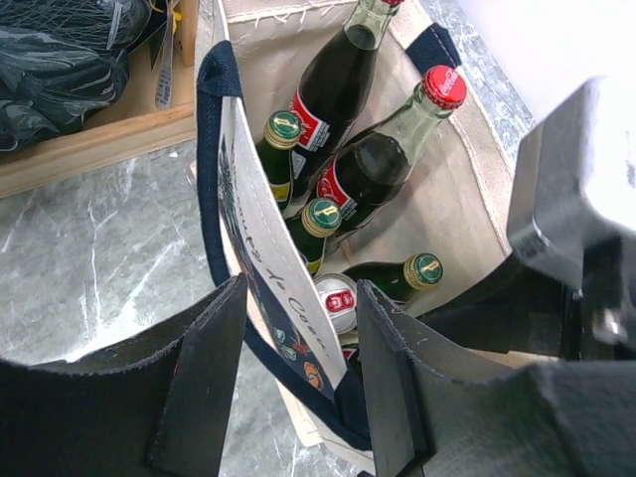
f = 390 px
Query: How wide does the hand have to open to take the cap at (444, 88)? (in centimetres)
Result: 2.7 cm wide.
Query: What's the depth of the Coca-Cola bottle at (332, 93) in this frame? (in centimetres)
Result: 31.1 cm.
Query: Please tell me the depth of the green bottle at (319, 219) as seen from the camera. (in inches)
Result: The camera is 11.1 in from the green bottle at (319, 219).
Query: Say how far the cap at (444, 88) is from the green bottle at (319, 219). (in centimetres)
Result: 11.7 cm
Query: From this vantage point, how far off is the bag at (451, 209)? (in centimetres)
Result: 32.1 cm or so.
